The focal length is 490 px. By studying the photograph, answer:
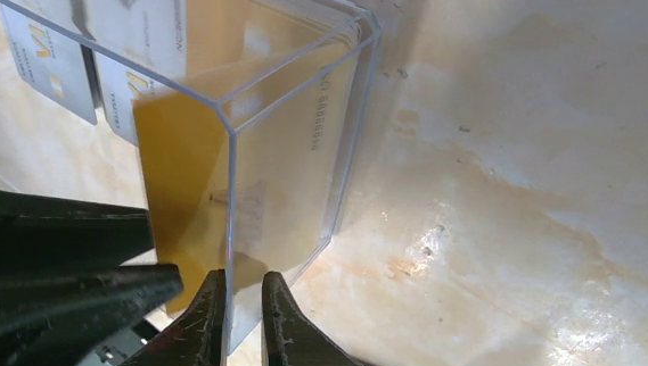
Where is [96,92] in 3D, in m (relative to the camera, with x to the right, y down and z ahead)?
(-0.101, -0.041, 0.210)

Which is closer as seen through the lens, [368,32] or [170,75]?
[368,32]

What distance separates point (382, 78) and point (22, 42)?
0.178 m

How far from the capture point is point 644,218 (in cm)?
12.4

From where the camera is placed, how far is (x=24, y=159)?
33.8cm

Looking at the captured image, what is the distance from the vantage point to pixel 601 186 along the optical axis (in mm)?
126

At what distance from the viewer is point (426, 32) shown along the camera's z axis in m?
0.129

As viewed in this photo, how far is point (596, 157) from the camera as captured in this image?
12.3cm

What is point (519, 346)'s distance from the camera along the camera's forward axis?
0.545 ft

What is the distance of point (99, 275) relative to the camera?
0.103 m

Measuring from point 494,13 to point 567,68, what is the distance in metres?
0.020

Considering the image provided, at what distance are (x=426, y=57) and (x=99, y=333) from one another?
0.108m

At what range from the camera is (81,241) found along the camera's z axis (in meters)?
0.111

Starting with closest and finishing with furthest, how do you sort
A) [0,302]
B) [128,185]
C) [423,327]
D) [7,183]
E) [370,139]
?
[0,302] → [370,139] → [423,327] → [128,185] → [7,183]

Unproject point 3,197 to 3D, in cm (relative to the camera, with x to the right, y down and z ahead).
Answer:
(-7.0, 0.3, 10.0)

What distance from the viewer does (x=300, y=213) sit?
6.49 inches

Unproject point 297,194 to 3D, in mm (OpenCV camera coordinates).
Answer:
(-9, 4, 156)

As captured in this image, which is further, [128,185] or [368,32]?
[128,185]

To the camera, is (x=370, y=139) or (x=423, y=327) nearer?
(x=370, y=139)

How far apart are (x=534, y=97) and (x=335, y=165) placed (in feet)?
0.201

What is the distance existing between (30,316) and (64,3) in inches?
5.60

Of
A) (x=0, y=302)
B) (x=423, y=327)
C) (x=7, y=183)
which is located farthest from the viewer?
(x=7, y=183)

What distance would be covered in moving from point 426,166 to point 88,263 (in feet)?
0.321
